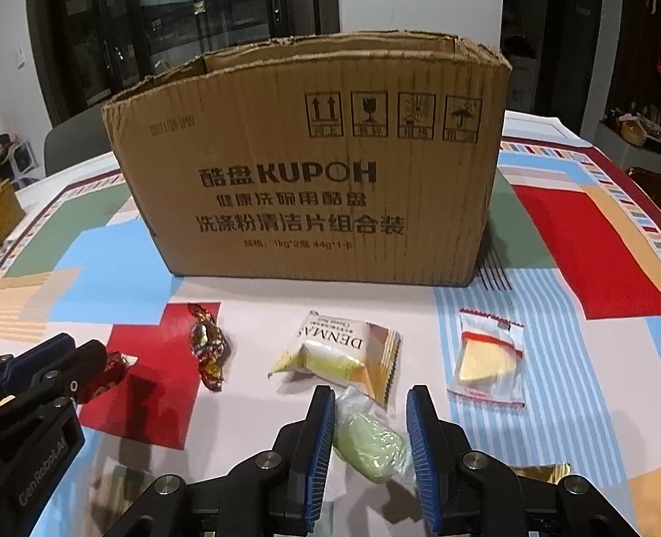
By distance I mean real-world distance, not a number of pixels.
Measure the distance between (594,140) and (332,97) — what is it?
102.30 inches

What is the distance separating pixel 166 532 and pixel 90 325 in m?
0.258

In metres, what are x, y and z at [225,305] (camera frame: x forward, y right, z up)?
(0.235, -0.074, -0.025)

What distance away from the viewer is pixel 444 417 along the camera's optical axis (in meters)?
0.158

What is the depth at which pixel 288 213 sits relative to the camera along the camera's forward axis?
201mm

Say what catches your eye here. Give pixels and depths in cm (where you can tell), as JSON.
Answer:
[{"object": "clear wrapper", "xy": [371, 440]}, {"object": "twist-wrapped foil candy", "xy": [209, 348], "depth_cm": 19.1}, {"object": "tablecloth", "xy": [616, 265], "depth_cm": 22.1}]

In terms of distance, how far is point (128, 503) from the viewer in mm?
133

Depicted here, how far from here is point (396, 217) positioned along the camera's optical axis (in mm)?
190

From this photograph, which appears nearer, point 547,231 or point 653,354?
point 653,354

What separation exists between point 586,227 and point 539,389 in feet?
0.649

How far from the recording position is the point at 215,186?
0.194 meters

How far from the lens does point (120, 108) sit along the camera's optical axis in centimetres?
16.2

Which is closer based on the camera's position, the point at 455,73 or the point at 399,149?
the point at 455,73

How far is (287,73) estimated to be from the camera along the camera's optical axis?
0.140 meters

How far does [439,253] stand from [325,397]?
0.129 m

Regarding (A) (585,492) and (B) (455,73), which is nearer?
(A) (585,492)

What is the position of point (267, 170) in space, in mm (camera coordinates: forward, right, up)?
(181, -35, 54)

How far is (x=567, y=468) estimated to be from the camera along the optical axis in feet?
0.384
